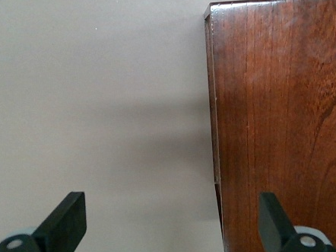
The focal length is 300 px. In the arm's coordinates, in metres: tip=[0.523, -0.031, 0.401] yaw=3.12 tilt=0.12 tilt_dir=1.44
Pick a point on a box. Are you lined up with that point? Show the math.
Box: at (317, 115)
Spot straight below the gripper: (187, 77)
Offset right in the image ~ 0.163 m
Offset up in the image ~ -0.016 m
Image right, in the arm's axes = (cos(yaw), sin(yaw)) = (cos(3.12), sin(3.12)) = (-1.000, 0.022)
Image up, in the arm's axes = (-sin(yaw), cos(yaw)) = (-0.022, -1.000)
Move = offset right * image right + offset up * image up = 0.163 * (-1.000, 0.022) + (-0.016) * (-0.022, -1.000) = (-0.163, 0.020) m
Goal = tip + move = (0.523, -0.031) + (-0.163, 0.020) = (0.360, -0.011) m
Length of the move = sqrt((-0.163)**2 + 0.020**2) = 0.164 m
Lined up (within 0.02 m)? 0.164 >= 0.02, so no
